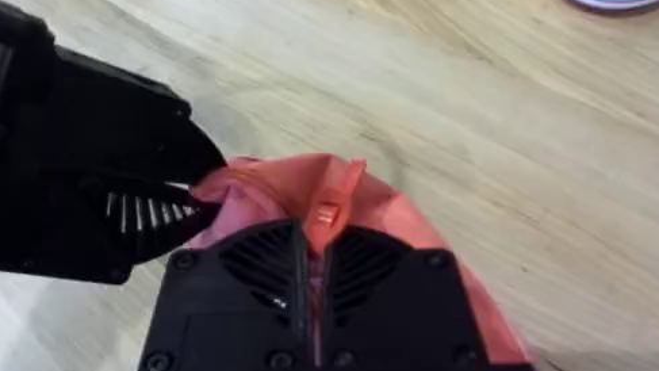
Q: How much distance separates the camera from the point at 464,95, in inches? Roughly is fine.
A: Somewhere near 12 in.
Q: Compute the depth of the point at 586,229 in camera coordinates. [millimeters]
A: Approximately 269 mm.
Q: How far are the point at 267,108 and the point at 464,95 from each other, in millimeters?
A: About 133 mm.
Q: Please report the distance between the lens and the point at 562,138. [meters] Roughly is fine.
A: I'd say 0.29 m.
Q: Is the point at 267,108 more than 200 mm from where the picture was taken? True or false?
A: true
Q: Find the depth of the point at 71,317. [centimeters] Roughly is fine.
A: I'd estimate 33 cm.
